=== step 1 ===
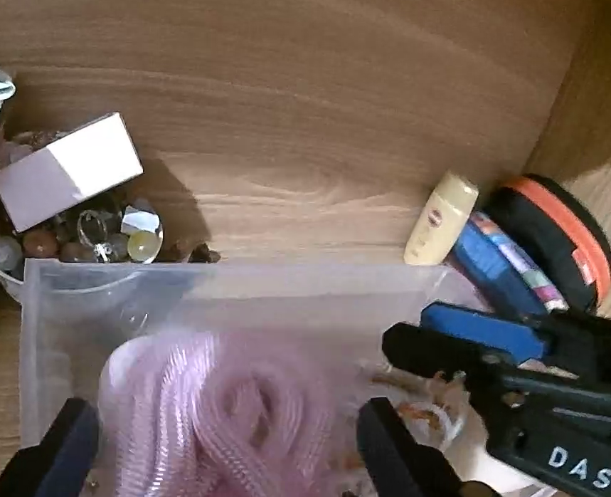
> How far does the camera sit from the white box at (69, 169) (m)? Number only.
0.186
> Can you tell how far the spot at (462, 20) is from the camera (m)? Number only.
0.319
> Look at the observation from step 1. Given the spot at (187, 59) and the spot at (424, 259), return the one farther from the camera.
spot at (424, 259)
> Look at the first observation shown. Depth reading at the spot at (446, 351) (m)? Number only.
0.153
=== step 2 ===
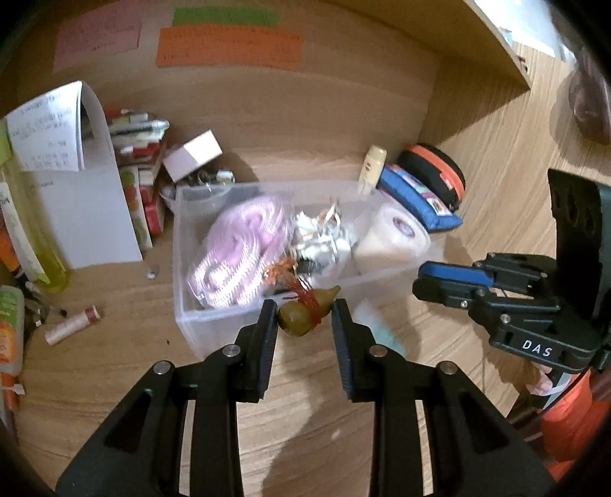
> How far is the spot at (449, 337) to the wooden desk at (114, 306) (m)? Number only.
0.387
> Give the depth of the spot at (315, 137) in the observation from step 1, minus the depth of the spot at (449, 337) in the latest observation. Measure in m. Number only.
0.095
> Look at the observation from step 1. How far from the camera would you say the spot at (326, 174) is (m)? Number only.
0.358
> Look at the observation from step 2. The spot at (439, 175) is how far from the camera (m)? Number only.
0.367
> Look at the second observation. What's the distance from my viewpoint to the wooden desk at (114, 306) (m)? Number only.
0.183
